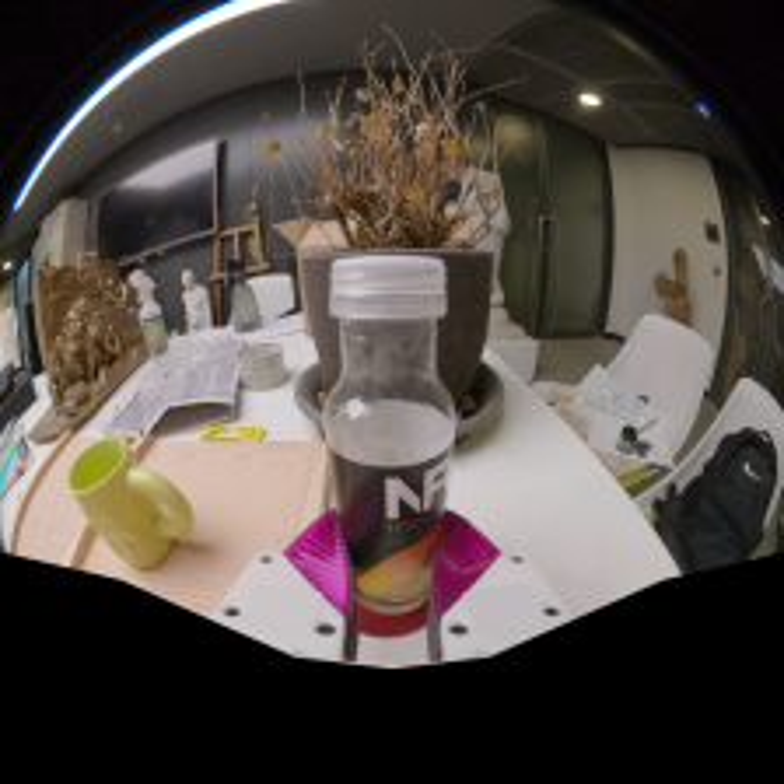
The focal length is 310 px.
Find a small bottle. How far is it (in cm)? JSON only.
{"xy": [386, 421], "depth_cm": 9.0}
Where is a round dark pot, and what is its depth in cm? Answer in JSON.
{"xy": [470, 274], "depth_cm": 27.3}
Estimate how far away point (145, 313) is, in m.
0.570
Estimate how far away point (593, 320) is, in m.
3.127
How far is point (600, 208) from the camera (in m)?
2.463
